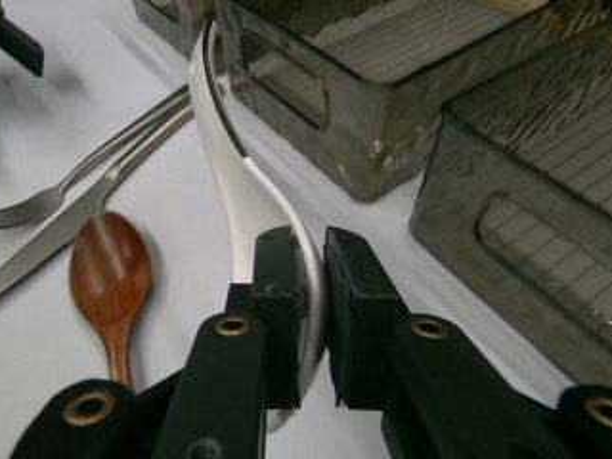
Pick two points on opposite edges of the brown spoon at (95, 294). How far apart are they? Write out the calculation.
Real size ≈ 3.7 cm
Opposite edges: (70, 290), (142, 303)
Size in pixels = √((142 − 70)² + (303 − 290)²) = 73 px
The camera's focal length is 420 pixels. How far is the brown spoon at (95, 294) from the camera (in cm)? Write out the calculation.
Depth = focal length × real size / size in pixels = 420 × 3.7 / 73 = 21.3 cm
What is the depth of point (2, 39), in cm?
29.8
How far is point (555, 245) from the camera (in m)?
0.20
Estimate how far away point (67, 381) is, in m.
0.19
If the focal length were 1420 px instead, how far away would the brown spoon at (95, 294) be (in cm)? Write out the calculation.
Depth = focal length × real size / size in pixels = 1420 × 3.7 / 73 = 72.0 cm
